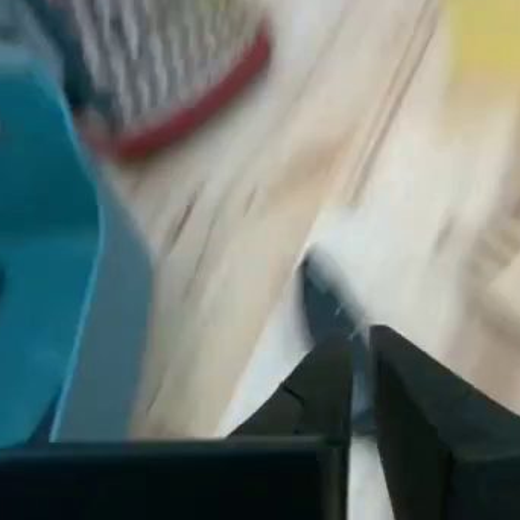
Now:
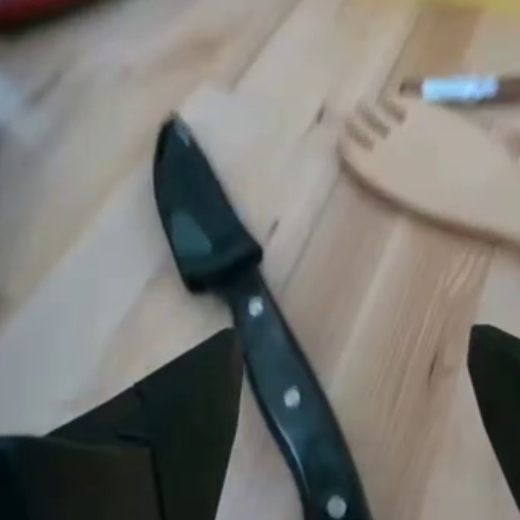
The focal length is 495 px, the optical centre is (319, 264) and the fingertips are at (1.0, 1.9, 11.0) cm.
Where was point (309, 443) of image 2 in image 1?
out of view
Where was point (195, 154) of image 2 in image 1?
[336, 295]
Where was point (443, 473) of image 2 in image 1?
out of view
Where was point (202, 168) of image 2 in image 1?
[343, 302]
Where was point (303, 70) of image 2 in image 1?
[418, 184]
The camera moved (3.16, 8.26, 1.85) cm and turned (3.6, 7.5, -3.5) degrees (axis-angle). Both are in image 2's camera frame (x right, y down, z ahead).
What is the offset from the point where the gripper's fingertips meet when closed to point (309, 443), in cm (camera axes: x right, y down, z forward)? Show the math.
Match in image 1: out of view, so can't triangulate
Depth: about 16.5 cm
Right of the camera = (x - centre x) * depth / focal length = (309 - 319) * 16.5 / 495 = -0.3 cm
Down from the camera = (y - centre y) * depth / focal length = (443 - 264) * 16.5 / 495 = 6.0 cm
From the fingertips = (right, down, depth) - fingertips = (-0.3, 6.0, 16.5) - (1.0, 1.9, 11.0) = (-1.3, 4.1, 5.5) cm
If I closed now, would that point be between the fingertips? no
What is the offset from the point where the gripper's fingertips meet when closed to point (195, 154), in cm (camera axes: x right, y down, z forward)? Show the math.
Match in image 1: (336, 295)
Lens distortion: small
Without the rotation = (336, 295) rotated by (-3.6, -7.5, 3.5) degrees = (268, 326)
Disparity in y = 326 - 154 = 172 px
Pixels from centre = 326 - 264 = 62 px
Depth = (focal length * move down - pixels from centre * move ahead) / disparity = (495 * 8.26 - 62 * 1.85) / 172 = (4088.7 - 114.7) / 172 = 3974 / 172 = 23.1 cm
Right of the camera = (x - centre x) * depth / focal length = (195 - 319) * 23.1 / 495 = -5.8 cm
Down from the camera = (y - centre y) * depth / focal length = (154 - 264) * 23.1 / 495 = -5.1 cm
From the fingertips = (right, down, depth) - fingertips = (-5.8, -5.1, 23.1) - (1.0, 1.9, 11.0) = (-6.8, -7.0, 12.1) cm
If I closed now, would that point be between the fingertips? no
